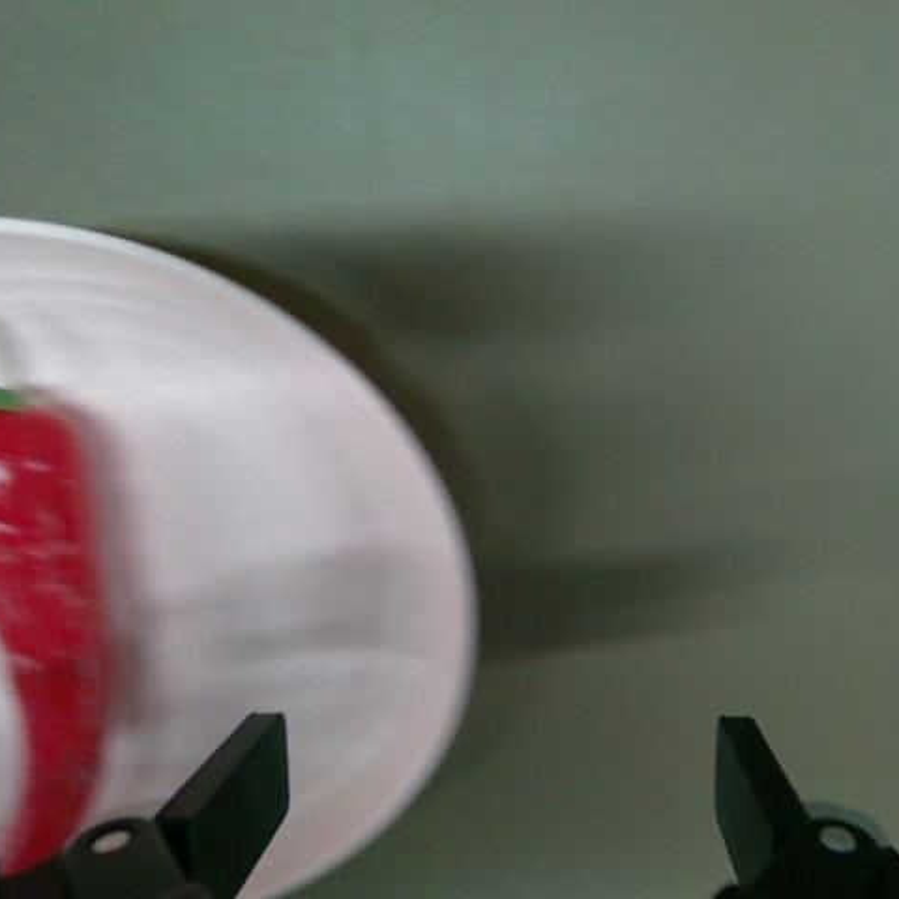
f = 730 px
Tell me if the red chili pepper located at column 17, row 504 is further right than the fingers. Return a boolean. False
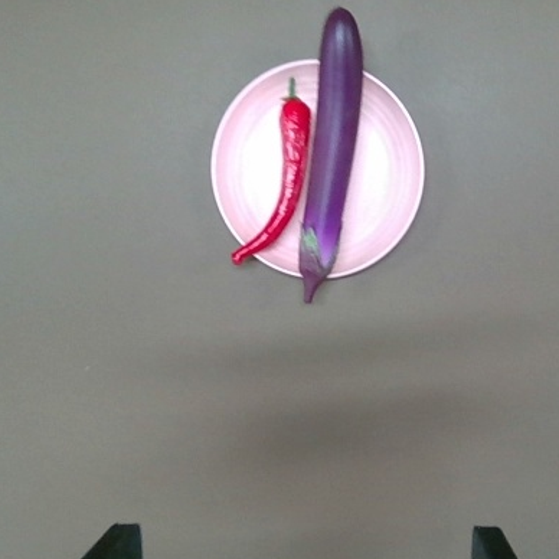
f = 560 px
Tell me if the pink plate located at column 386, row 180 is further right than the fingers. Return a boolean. True
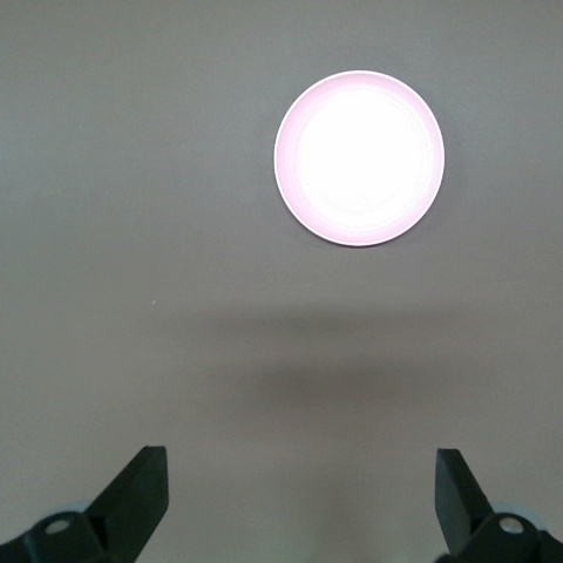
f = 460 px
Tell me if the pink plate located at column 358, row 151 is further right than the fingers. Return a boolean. True
